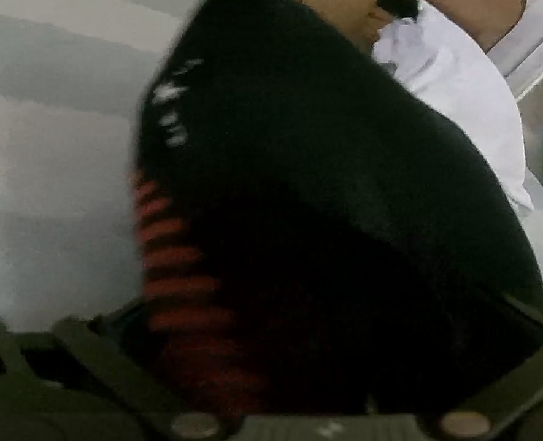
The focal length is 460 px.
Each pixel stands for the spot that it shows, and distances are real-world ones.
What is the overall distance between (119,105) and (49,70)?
0.138ft

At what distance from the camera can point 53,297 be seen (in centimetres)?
14.1

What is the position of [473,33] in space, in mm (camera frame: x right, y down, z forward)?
(302, -280, 604)

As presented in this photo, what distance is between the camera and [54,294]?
0.142 metres

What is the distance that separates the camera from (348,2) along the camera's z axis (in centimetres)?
51.7

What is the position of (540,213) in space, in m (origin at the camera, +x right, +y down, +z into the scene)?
(0.352, -0.002, 0.534)

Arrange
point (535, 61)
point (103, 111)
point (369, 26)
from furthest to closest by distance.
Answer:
point (535, 61), point (369, 26), point (103, 111)

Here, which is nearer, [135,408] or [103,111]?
[135,408]

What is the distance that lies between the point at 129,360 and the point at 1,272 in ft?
0.269

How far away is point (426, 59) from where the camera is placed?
439mm

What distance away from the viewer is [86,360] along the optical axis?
0.262 feet

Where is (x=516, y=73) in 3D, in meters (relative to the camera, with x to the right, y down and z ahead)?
(0.440, -0.261, 0.715)

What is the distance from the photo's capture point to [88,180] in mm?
179

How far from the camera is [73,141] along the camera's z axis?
0.186 metres

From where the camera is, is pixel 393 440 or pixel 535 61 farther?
pixel 535 61

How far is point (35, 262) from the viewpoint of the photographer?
144mm

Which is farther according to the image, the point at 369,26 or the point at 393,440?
the point at 369,26

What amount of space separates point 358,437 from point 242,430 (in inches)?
0.63

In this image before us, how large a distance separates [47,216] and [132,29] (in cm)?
16.0

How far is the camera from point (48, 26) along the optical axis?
0.220 metres

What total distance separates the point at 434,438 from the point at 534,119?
33.84 inches

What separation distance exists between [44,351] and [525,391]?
9.1 centimetres

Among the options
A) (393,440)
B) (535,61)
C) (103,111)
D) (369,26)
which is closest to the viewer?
(393,440)
